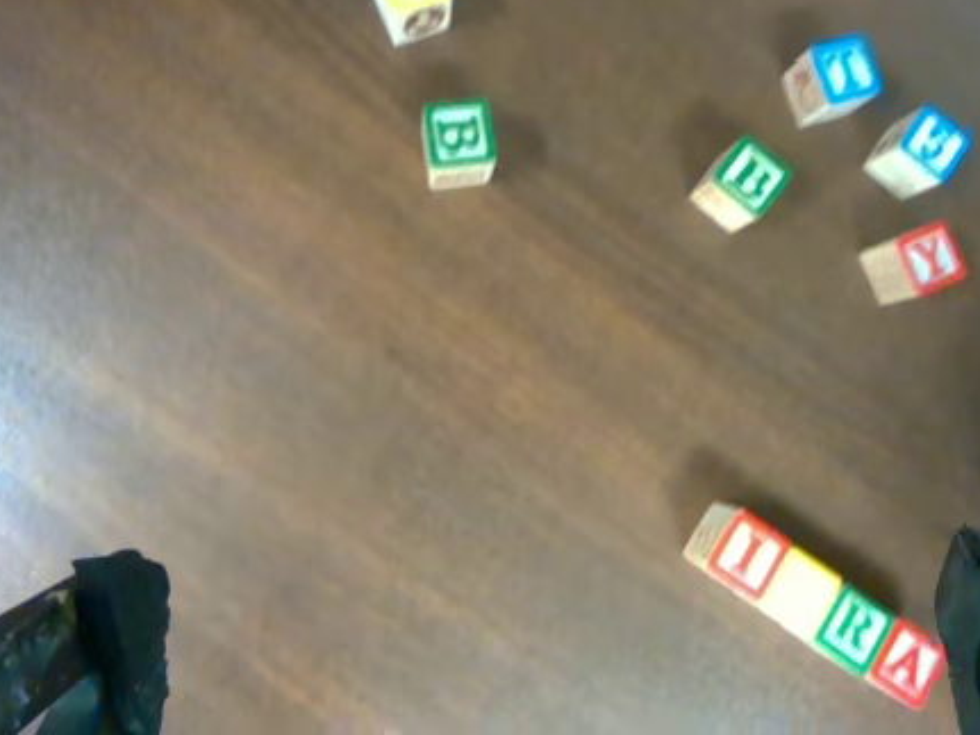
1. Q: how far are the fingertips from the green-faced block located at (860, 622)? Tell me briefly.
Estimated at 11.8in.
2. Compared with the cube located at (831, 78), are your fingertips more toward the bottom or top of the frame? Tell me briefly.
The fingertips are closer to the bottom edge than the cube located at (831, 78).
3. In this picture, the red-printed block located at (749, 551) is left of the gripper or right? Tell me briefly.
Pretty sure it's right.
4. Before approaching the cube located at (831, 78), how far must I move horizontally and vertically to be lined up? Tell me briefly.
Approximately 5.9in right and 0.9in up.
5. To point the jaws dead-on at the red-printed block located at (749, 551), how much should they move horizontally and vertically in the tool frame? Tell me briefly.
It's 3.9in right and 6.5in down in the gripper's frame.
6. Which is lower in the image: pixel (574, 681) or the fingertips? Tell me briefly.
Pixel (574, 681) is lower in the image.
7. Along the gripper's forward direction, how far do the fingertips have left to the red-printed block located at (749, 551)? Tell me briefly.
7.2in from the fingertips.
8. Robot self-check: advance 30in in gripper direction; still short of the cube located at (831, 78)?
nope
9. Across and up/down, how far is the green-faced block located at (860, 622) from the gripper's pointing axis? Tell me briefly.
You'd move 5.9in right and 7.7in down.
